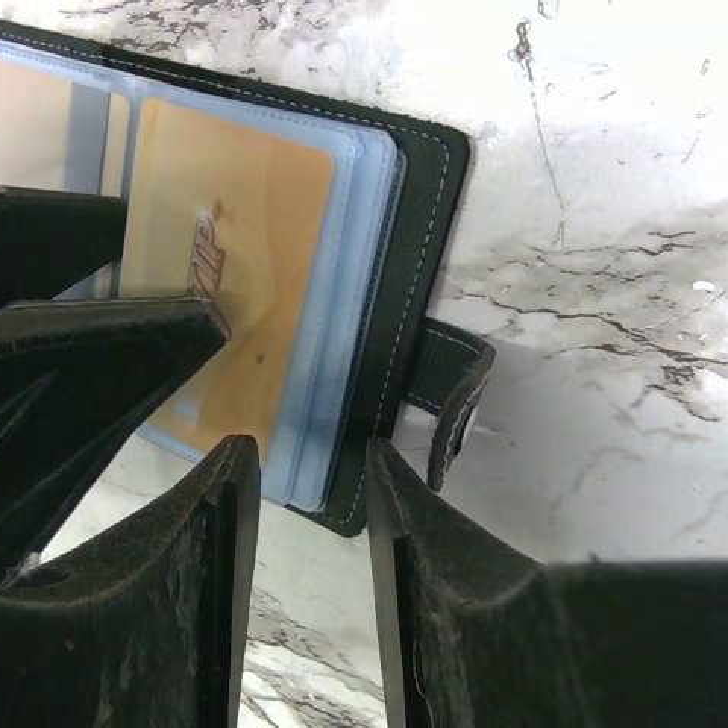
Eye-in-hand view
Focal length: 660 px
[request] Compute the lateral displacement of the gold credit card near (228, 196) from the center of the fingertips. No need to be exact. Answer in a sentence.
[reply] That's 18 mm to the left.
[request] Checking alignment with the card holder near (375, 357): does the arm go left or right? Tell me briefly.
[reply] right
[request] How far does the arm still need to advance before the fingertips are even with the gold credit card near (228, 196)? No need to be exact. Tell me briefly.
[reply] 40 mm or so.
